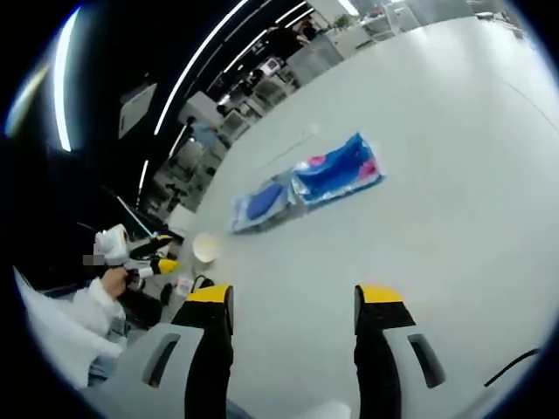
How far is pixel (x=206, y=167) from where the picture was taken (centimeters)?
Looks like 459.4 centimeters.
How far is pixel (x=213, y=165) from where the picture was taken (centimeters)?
Looks like 444.2 centimeters.
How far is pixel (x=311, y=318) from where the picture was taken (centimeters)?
Looks like 17.8 centimeters.
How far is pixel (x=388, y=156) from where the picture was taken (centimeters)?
Looks like 22.6 centimeters.
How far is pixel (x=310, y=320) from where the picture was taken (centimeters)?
Looks like 17.6 centimeters.
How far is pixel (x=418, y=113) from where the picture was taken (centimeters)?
Looks like 21.6 centimeters.
